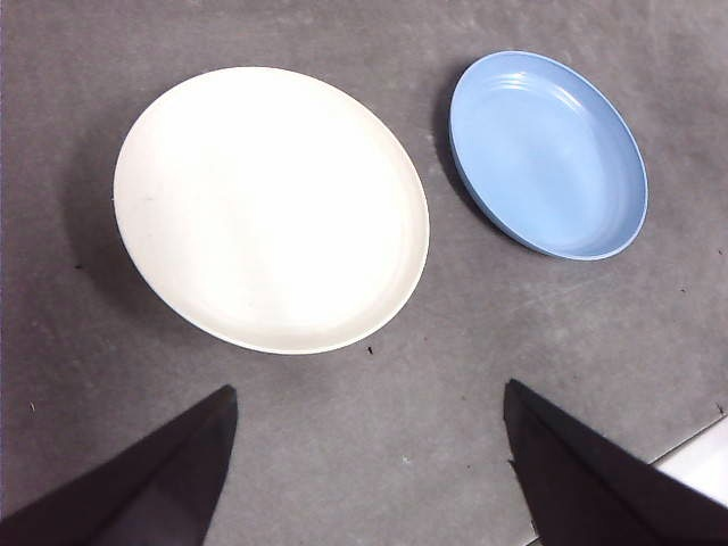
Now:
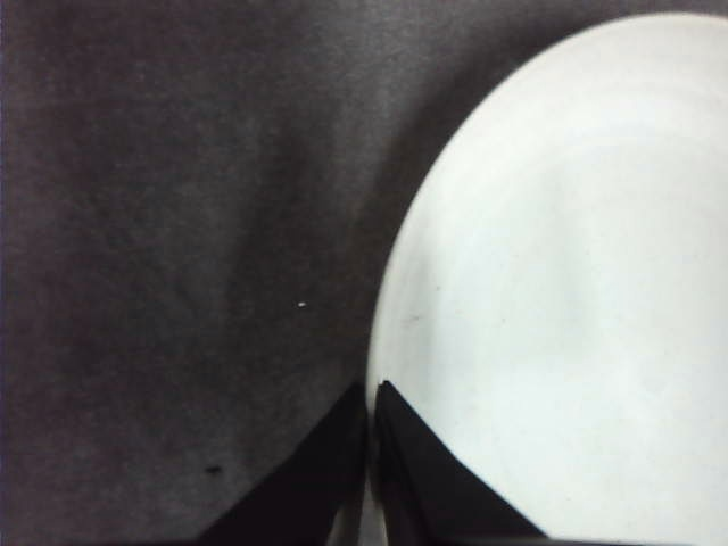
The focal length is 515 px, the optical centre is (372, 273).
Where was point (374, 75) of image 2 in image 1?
[138, 109]
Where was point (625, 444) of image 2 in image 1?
[282, 245]
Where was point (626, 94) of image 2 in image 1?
[252, 105]
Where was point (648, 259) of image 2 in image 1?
[282, 171]
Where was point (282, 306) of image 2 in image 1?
[104, 201]
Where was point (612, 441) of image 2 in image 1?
[275, 245]
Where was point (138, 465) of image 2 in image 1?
[40, 268]
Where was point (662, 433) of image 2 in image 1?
[301, 241]
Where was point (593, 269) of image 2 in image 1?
[253, 175]
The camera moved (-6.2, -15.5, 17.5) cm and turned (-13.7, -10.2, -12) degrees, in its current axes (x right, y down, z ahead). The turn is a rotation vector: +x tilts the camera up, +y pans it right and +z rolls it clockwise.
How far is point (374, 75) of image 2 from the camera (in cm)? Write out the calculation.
In image 1: (138, 109)
Lens distortion: small
Corrected for the turn = (138, 109) rotated by (13.7, 10.2, 12) degrees = (274, -66)
Shift in y = -66 - 75 = -141 px
Pixels from centre = -66 - 273 = -339 px
Depth = (focal length * move down - pixels from centre * move ahead) / shift = (515 * (-15.5) - (-339) * 17.5) / (-141) = (-7982.5 - (-5932.5)) / (-141) = -2050 / (-141) = 14.5 cm
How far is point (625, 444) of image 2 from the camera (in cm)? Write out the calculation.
In image 1: (282, 245)
Lens distortion: small
Corrected for the turn = (282, 245) rotated by (13.7, 10.2, 12) degrees = (394, 110)
Shift in y = 110 - 444 = -334 px
Pixels from centre = 110 - 273 = -163 px
Depth = (focal length * move down - pixels from centre * move ahead) / shift = (515 * (-15.5) - (-163) * 17.5) / (-334) = (-7982.5 - (-2852.5)) / (-334) = -5130 / (-334) = 15.4 cm
